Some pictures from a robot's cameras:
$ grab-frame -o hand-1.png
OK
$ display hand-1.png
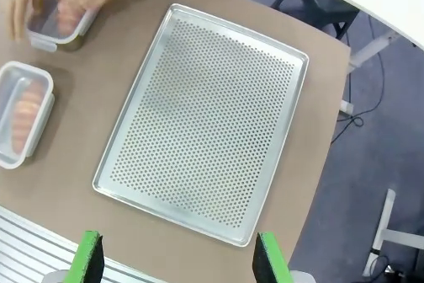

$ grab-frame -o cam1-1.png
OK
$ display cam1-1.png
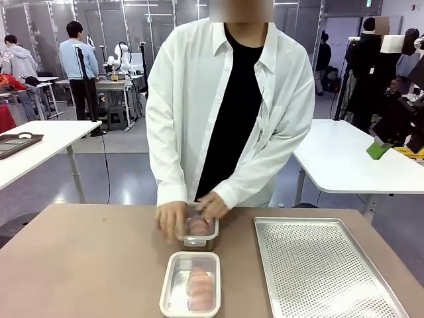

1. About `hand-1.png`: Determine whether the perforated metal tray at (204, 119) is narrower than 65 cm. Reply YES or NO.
YES
